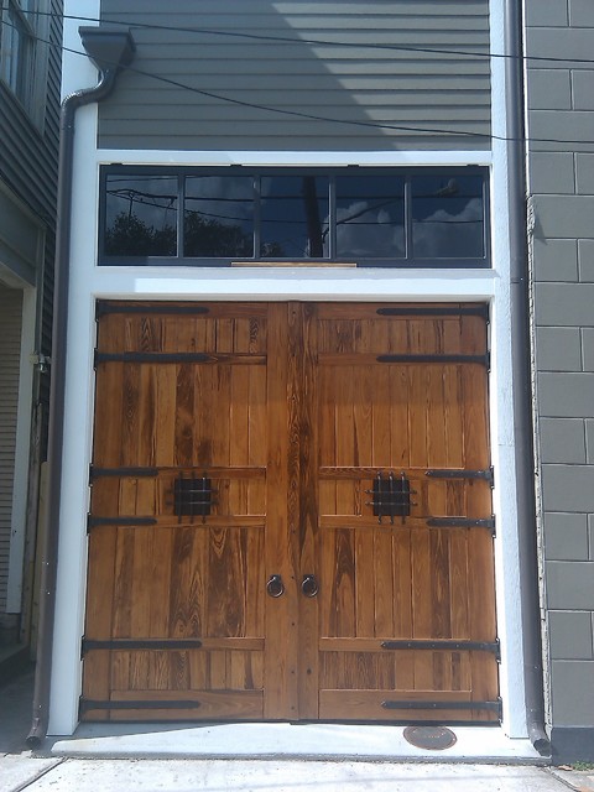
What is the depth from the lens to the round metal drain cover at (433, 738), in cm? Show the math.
Opposite edges: (404, 738), (456, 738)
True size across the view ≈ 30.3 cm
Apparent size = 456 - 404 = 52 px
Focal length ≈ 690 px
Depth = focal length × true size / apparent size = 690 × 30.3 / 52 = 402.1 cm
